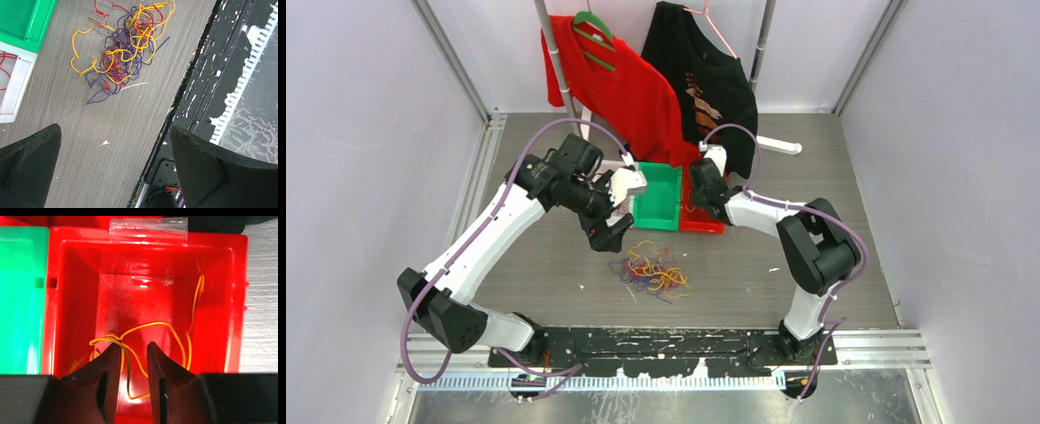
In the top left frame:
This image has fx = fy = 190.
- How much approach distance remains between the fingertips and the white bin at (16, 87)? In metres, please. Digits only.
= 0.123
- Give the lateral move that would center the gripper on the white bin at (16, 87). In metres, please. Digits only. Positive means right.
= -0.152
